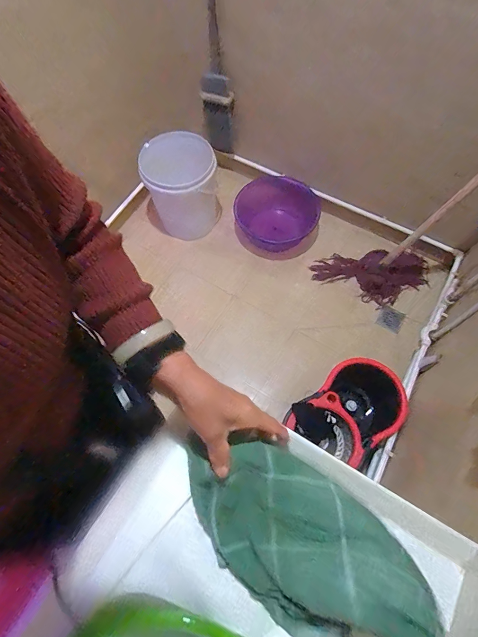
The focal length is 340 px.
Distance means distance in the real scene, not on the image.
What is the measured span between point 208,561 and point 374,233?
4.911ft

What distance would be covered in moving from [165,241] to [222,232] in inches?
10.78

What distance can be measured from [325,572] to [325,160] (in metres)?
1.51

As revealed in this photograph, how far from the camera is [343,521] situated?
14.70 inches

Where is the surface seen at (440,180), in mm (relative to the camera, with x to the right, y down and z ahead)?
(681, -466, 1155)

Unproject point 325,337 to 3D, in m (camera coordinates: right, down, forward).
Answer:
(0.352, 0.076, 1.389)

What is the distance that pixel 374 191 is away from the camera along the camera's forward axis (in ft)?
4.65

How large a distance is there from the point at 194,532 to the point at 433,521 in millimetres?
294

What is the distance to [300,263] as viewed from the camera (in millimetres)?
1560

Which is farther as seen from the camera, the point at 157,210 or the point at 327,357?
the point at 157,210

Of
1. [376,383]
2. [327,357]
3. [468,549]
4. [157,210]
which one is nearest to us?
[468,549]

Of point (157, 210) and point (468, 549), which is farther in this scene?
point (157, 210)

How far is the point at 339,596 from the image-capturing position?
0.35 m

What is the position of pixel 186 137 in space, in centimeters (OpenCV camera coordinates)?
(-21.2, -73.6, 139.2)

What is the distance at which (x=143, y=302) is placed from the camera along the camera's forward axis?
387 mm

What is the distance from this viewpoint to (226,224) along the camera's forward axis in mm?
1649

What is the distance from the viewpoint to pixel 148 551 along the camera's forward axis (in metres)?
0.42

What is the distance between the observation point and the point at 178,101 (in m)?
1.56

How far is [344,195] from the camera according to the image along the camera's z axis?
155.1 cm

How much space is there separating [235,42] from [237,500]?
1576mm

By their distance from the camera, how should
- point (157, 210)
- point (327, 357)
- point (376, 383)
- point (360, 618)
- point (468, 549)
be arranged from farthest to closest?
point (157, 210) > point (327, 357) > point (376, 383) > point (468, 549) > point (360, 618)

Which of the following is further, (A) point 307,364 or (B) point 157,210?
(B) point 157,210

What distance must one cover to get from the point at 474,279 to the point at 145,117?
1.54m
